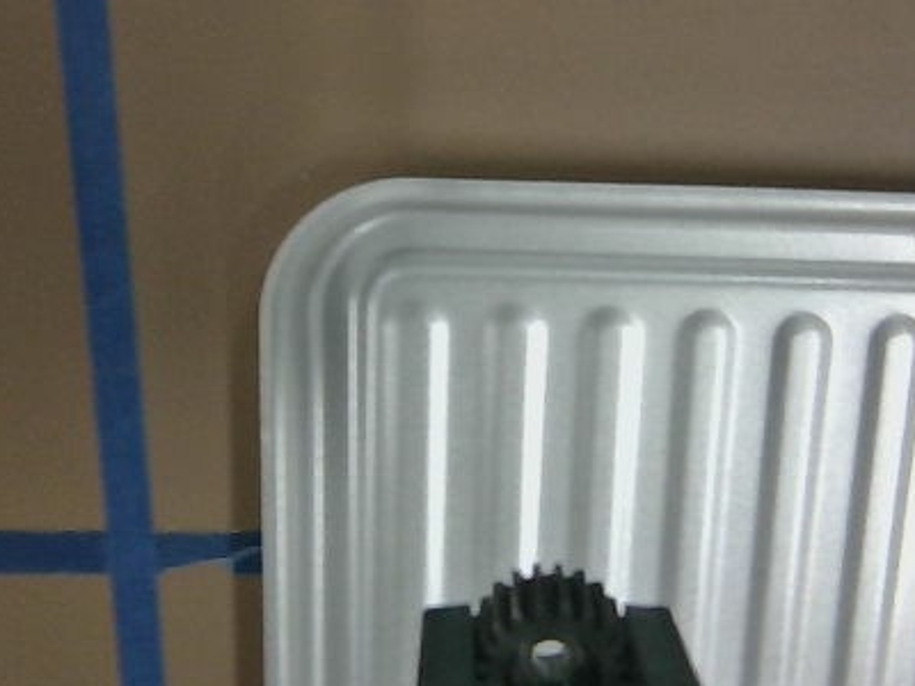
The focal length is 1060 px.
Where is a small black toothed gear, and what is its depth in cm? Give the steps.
Pixel: (547, 629)
Edge pixels: (476, 647), (625, 647)
Size in pixels = 625 - 476 = 149 px
Actual size ~ 2.1 cm
Distance = focal length * actual size / size in pixels = 1060 * 2.1 / 149 = 14.9 cm
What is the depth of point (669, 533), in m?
0.228
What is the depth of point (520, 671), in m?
0.149
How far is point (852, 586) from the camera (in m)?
0.232
